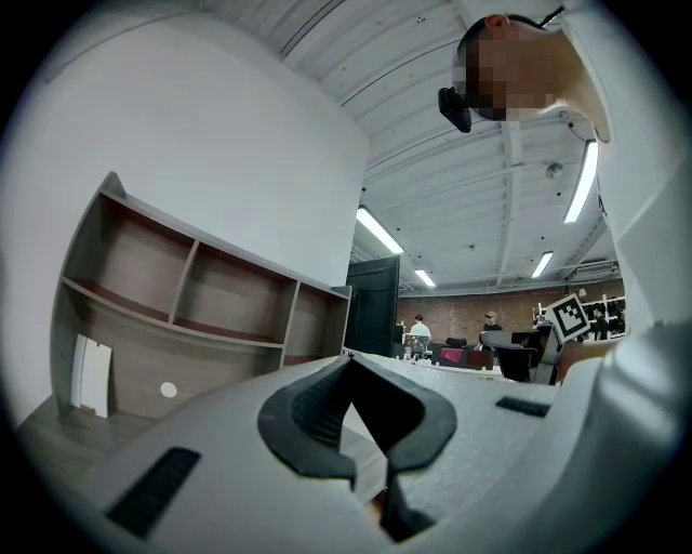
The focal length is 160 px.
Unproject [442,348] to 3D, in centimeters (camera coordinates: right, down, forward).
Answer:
(128.7, 99.0, 187.7)

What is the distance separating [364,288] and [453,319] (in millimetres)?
4114

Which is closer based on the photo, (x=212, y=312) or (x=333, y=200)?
(x=212, y=312)

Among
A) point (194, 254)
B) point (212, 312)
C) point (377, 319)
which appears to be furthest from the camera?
point (377, 319)

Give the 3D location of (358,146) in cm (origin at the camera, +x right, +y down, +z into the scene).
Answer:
(10.3, -105.1, 113.7)

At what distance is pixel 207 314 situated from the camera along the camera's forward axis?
0.40 meters

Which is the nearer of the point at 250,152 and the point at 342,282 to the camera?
the point at 250,152

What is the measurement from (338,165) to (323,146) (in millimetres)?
147

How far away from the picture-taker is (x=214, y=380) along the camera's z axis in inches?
14.83

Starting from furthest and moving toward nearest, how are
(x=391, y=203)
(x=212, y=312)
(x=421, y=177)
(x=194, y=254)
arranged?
(x=391, y=203), (x=421, y=177), (x=212, y=312), (x=194, y=254)

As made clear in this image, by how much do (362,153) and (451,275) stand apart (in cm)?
383.8

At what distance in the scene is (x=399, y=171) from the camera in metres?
1.68

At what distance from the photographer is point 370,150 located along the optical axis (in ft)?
4.93

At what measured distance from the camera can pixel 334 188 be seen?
86.9 centimetres

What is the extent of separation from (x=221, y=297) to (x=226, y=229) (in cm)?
21.9

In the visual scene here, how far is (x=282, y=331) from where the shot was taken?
47.7 cm

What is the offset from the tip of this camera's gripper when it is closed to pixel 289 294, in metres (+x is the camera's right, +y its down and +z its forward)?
(-0.196, 0.014, 0.412)

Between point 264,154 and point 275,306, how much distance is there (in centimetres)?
63.7

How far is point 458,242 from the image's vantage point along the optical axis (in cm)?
260.2

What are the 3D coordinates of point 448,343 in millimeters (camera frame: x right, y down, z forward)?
(1713, 1158, 2359)

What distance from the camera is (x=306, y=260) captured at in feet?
2.27

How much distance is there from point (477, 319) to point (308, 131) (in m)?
5.10

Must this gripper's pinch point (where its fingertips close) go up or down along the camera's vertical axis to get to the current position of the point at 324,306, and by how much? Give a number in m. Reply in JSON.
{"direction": "down", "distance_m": 0.096}

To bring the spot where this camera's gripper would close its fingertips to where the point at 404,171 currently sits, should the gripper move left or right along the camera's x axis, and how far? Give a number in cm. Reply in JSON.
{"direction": "right", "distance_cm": 67.9}

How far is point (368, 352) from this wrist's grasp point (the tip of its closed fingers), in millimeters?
1034

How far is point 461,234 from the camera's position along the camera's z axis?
7.832ft
